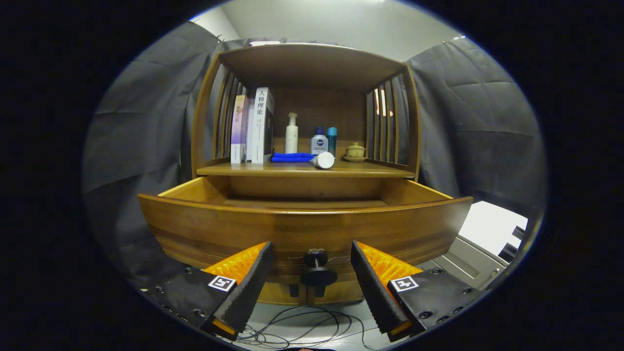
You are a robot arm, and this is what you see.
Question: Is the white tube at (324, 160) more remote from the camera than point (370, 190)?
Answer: No.

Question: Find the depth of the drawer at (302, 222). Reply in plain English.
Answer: The camera's distance to the drawer at (302, 222) comes out to 13.8 cm.

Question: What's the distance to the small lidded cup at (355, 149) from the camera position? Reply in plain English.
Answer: The picture puts the small lidded cup at (355, 149) at a depth of 57.5 cm.

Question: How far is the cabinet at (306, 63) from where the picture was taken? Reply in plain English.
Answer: The cabinet at (306, 63) sits 37.2 cm from the camera.

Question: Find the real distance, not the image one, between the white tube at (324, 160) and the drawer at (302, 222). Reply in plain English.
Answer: The distance separating the white tube at (324, 160) and the drawer at (302, 222) is roughly 22.6 cm.

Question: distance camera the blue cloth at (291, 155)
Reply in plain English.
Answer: In camera coordinates, the blue cloth at (291, 155) has a depth of 49.7 cm.

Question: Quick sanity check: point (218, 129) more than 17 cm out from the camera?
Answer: Yes.

